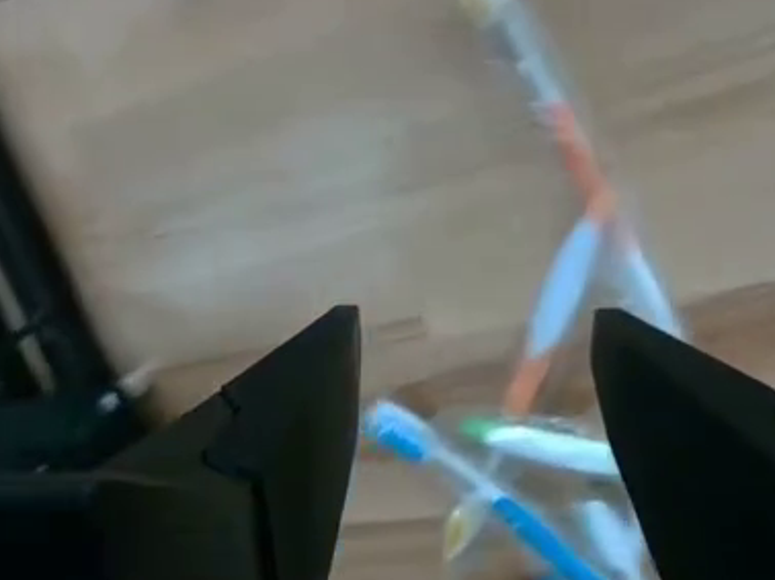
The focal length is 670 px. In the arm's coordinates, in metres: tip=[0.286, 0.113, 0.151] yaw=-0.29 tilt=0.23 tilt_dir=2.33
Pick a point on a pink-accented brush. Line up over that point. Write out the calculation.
Pink-accented brush: pixel (581, 167)
Going straight down, the gripper lands at: (523, 189)
Offset right in the picture ~ 0.021 m
Offset up in the picture ~ 0.009 m
Picture right, in the arm's axes = (cos(yaw), sin(yaw)) = (cos(-0.29), sin(-0.29)) = (0.958, -0.286)
Picture up, in the arm's axes = (-sin(yaw), cos(yaw)) = (0.286, 0.958)
Move = offset right * picture right + offset up * picture up = 0.021 * (0.958, -0.286) + 0.009 * (0.286, 0.958) = (0.023, 0.003) m
New position = tip + move = (0.286, 0.113) + (0.023, 0.003) = (0.309, 0.116) m
Length of the move = sqrt(0.023**2 + 0.003**2) = 0.023 m
Lined up already (within 0.02 m)? 0.023 >= 0.02, so no
